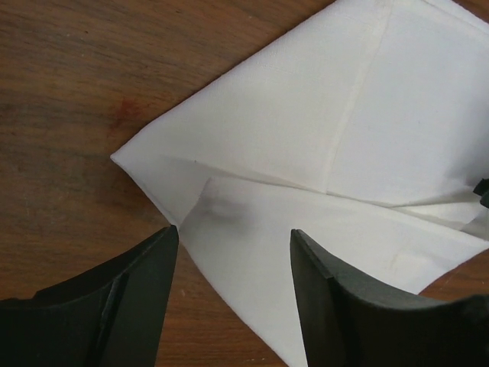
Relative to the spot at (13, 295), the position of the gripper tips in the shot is higher.
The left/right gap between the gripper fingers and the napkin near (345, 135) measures 7.7 centimeters to the right.
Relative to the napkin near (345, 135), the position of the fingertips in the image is lower.
